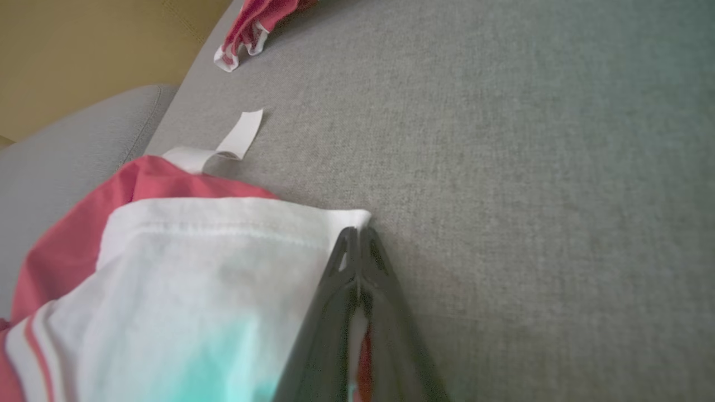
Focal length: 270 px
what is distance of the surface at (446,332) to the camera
about 82 millimetres

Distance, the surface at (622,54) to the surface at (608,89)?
about 18 millimetres

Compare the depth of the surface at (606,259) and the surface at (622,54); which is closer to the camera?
the surface at (606,259)

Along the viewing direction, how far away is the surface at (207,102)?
about 207 millimetres

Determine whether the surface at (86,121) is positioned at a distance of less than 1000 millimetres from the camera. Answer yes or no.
yes

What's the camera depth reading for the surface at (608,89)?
about 94 millimetres

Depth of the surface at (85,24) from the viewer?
about 408 millimetres

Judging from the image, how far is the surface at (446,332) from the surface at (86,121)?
about 618 millimetres

